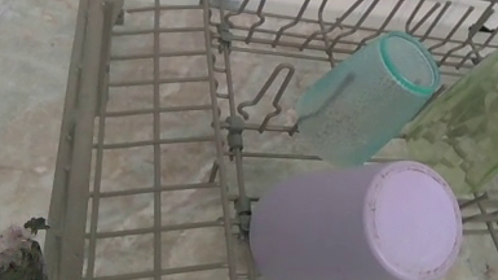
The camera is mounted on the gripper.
If we moved the lavender cup seen at column 351, row 230 instead of the camera, which way sideways would it need to go to be horizontally centred in the photo?
Left.
For moving the lavender cup seen at column 351, row 230 to the teal cup seen at column 370, row 96, state the direction in the image: up or down.
Up.
Is the teal cup seen at column 370, row 96 narrow enough for the jaws at an opening of 3.1 centimetres? Return a boolean.
False
